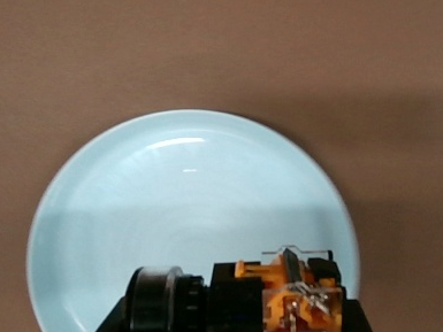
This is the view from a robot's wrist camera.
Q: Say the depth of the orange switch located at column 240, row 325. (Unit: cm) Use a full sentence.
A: The depth of the orange switch located at column 240, row 325 is 13.1cm.
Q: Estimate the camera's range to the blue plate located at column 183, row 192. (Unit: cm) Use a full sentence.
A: In this image, the depth of the blue plate located at column 183, row 192 is roughly 26.6cm.
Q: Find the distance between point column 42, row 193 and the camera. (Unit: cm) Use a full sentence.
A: From the viewpoint of this photo, point column 42, row 193 is 27.7cm away.
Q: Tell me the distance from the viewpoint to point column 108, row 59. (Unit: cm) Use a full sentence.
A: The camera sees point column 108, row 59 at a depth of 26.4cm.
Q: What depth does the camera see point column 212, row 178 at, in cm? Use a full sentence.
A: Relative to the camera, point column 212, row 178 sits at a depth of 26.4cm.
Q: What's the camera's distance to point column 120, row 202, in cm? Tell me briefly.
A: Point column 120, row 202 is at a depth of 27.0cm.
